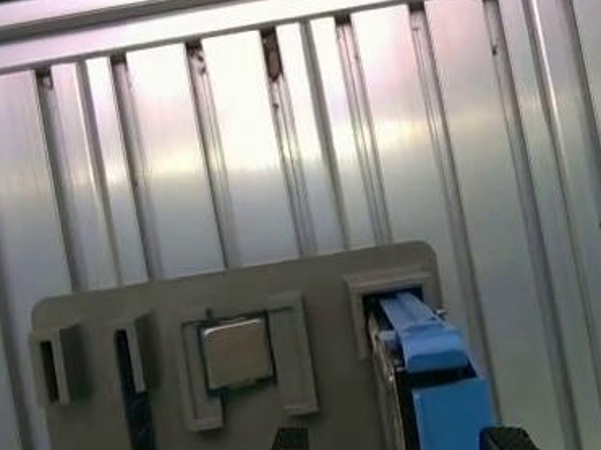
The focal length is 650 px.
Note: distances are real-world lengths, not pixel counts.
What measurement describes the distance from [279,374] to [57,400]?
10.6cm

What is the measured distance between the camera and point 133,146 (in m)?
0.347

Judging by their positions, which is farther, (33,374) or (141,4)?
(141,4)

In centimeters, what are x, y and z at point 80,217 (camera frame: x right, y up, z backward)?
(-11.4, 0.4, -34.5)

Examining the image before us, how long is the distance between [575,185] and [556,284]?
54mm

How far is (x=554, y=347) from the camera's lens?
0.333 meters

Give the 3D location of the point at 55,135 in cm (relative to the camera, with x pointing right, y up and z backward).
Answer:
(-12.8, 4.7, -34.7)

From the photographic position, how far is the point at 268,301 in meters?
0.323

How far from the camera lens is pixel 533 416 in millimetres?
333

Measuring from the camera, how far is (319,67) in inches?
13.30

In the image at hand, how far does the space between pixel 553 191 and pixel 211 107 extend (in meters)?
0.187

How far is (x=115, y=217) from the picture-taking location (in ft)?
1.128

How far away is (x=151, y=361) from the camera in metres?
0.329

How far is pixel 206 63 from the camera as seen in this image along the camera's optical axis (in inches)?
13.43

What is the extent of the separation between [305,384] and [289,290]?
1.86 inches

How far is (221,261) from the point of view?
1.113 feet

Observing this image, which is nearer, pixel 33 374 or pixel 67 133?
pixel 33 374

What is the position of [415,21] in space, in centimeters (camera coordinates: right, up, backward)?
(6.2, 11.0, -34.0)

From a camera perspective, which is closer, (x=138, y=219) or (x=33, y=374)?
(x=33, y=374)

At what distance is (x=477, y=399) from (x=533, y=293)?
6.82 inches

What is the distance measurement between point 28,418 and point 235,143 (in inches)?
7.07
